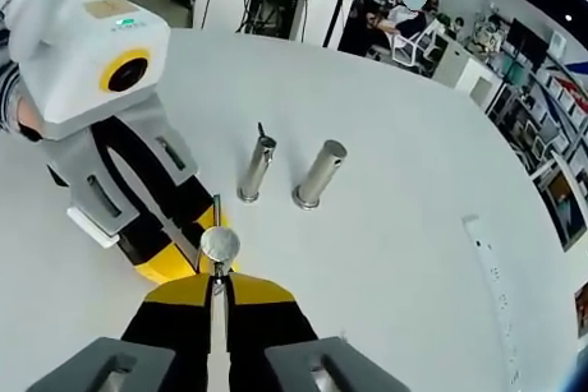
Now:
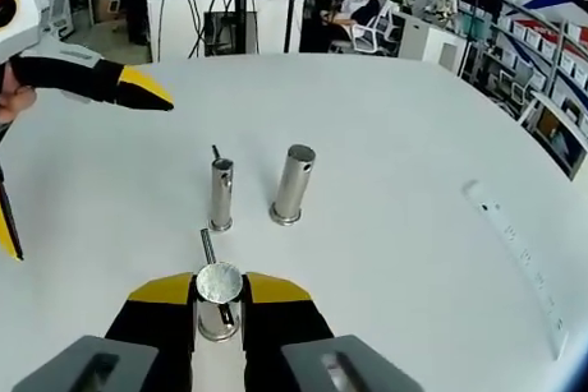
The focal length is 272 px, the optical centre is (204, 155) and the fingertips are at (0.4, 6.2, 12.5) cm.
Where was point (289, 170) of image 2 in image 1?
[321, 161]
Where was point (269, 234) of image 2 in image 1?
[288, 214]
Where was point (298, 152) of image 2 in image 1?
[333, 147]
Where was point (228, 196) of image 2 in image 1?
[263, 170]
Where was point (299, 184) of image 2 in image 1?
[326, 175]
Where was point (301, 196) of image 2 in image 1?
[324, 186]
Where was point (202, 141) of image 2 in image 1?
[243, 114]
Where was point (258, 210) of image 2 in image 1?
[283, 189]
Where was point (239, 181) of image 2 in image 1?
[274, 160]
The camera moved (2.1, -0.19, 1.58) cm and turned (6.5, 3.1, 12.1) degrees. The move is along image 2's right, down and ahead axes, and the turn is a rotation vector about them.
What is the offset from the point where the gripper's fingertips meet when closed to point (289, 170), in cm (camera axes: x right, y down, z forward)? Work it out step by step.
Match in image 1: (321, 161)
Lens distortion: too large to triangulate
Depth by eye ≈ 18.0 cm
Right of the camera ≈ 5.9 cm
Down from the camera ≈ 1.0 cm
From the fingertips = (right, down, depth) - fingertips = (5.9, 1.0, 18.0) - (0.4, 6.2, 12.5) = (5.5, -5.2, 5.5) cm
Between the fingers? no
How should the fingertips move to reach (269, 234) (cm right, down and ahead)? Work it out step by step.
Match in image 1: (288, 214)
Lens distortion: too large to triangulate
Depth by eye ≈ 20.0 cm
Right of the camera ≈ 5.0 cm
Down from the camera ≈ 6.1 cm
From the fingertips = (right, down, depth) - fingertips = (5.0, 6.1, 20.0) - (0.4, 6.2, 12.5) = (4.6, -0.1, 7.5) cm
Between the fingers? no
